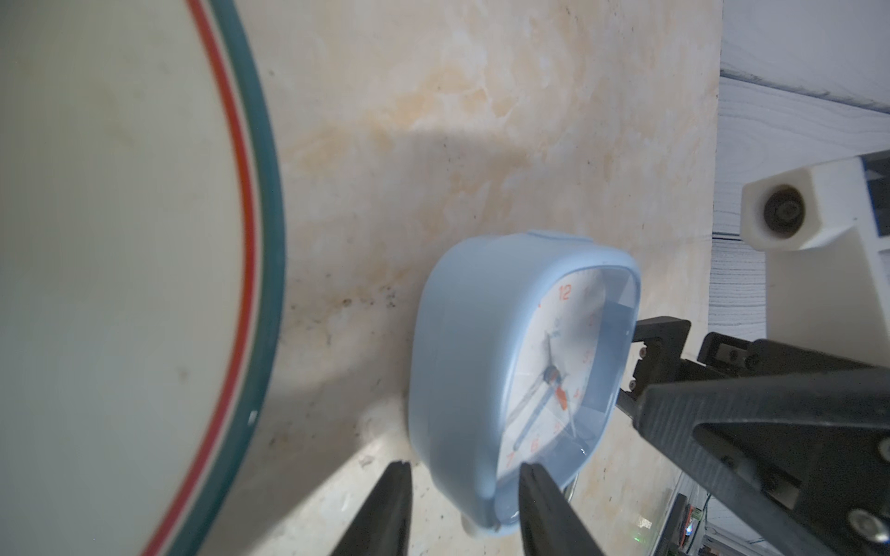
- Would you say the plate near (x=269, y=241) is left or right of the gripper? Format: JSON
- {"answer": "left"}
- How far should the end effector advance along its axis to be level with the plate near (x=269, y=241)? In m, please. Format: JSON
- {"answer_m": 0.01}
